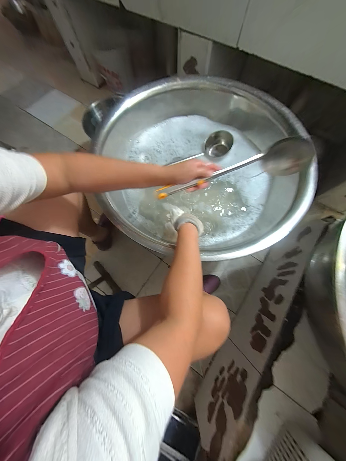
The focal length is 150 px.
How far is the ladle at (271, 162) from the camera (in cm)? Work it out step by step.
Endpoints: (158, 198), (315, 146)
Real span ≈ 39.9 cm
Span in pixels = sqrt((315 - 158)^2 + (198 - 146)^2) = 165 px
Distance from the camera = focal length * real span / span in pixels = 150 * 39.9 / 165 = 36.3 cm
